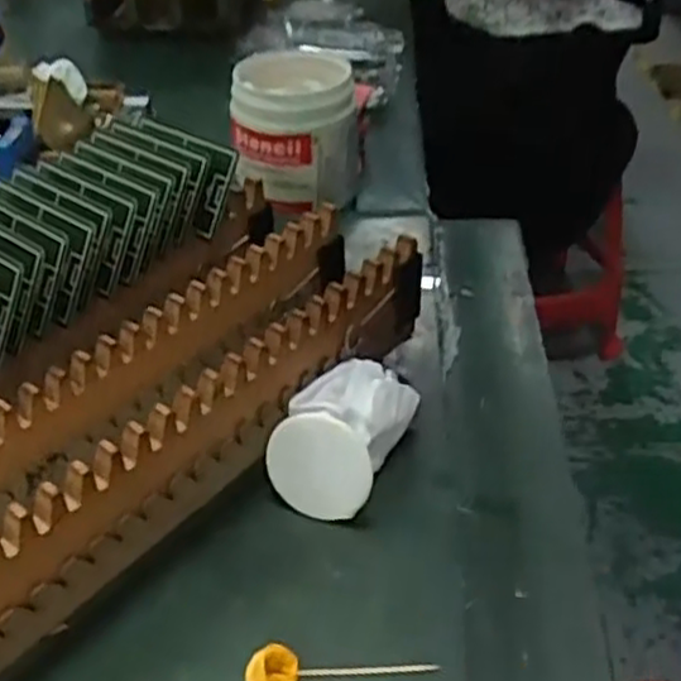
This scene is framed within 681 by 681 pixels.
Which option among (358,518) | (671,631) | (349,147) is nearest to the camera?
(358,518)

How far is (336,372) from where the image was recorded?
0.432 m

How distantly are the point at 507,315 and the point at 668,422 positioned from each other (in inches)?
41.31

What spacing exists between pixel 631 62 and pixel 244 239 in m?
1.747

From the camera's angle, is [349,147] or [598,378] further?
[598,378]

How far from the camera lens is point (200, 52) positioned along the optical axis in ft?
3.078

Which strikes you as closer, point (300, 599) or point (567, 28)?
point (300, 599)

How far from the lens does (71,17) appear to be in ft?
3.962

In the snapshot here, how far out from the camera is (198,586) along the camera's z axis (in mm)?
375

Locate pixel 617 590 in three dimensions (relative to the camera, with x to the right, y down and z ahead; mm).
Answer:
(396, 358, 1250)

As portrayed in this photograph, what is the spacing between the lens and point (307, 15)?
3.343ft

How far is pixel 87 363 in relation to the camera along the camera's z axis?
388mm

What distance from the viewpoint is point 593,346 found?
164.3cm

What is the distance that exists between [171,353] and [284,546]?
108 millimetres

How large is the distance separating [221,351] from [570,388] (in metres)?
1.221

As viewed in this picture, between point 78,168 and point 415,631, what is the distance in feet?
0.955

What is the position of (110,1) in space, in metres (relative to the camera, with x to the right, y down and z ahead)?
(-0.247, -0.363, 0.935)

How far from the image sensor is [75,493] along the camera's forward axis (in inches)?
13.04

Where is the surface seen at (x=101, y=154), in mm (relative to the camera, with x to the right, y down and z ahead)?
(-130, -101, 474)

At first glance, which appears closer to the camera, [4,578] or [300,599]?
[4,578]

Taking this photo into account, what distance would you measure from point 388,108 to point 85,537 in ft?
1.791

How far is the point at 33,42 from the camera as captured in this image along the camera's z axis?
1.235 m

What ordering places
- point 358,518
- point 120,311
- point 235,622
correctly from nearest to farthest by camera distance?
point 235,622 < point 358,518 < point 120,311
